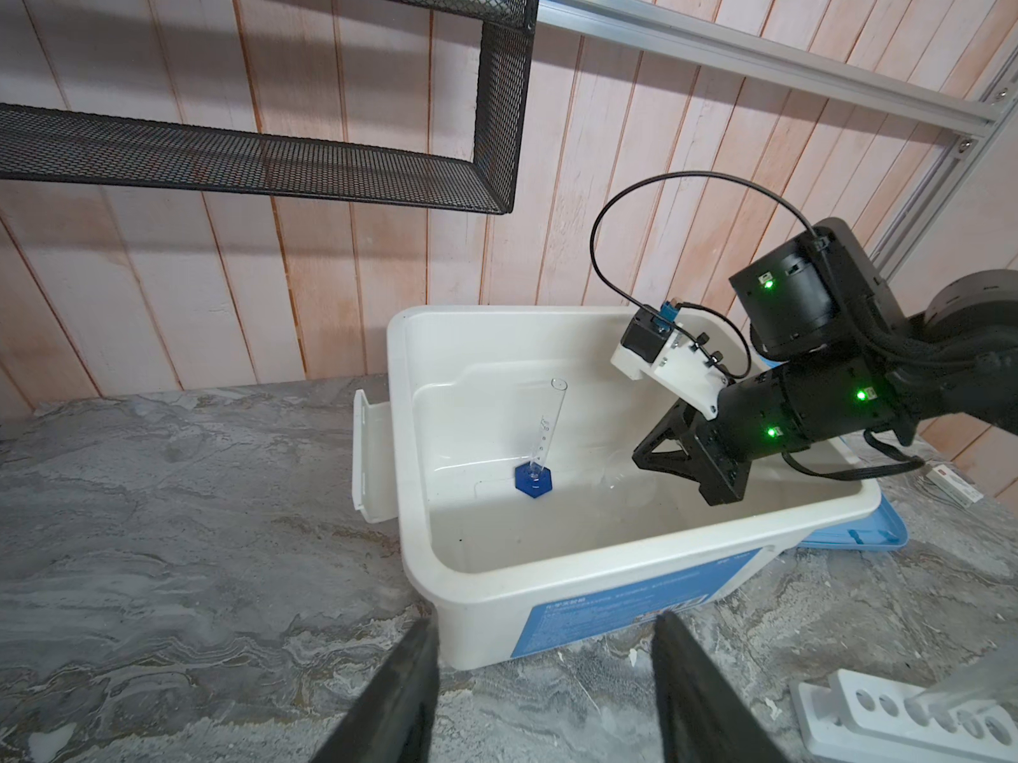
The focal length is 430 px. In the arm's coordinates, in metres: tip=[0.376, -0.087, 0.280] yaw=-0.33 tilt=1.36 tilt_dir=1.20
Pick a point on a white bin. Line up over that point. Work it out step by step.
White bin: pixel (537, 573)
Going straight down, the gripper lands: below the picture
Error right in the picture ≈ 0.015 m
Error up in the picture ≈ 0.071 m
Picture right, in the arm's axes = (cos(yaw), sin(yaw)) = (cos(-0.33), sin(-0.33)) = (0.946, -0.324)
Picture up, in the arm's axes = (-sin(yaw), cos(yaw)) = (0.324, 0.946)
Move = error right × picture right + error up × picture up = 0.015 × (0.946, -0.324) + 0.071 × (0.324, 0.946) = (0.037, 0.062) m
Goal = tip + move = (0.376, -0.087) + (0.037, 0.062) = (0.413, -0.025) m
Distance to move = √(0.037² + 0.062²) = 0.072 m
Lined up already (within 0.02 m)? 0.072 ≥ 0.02, so no
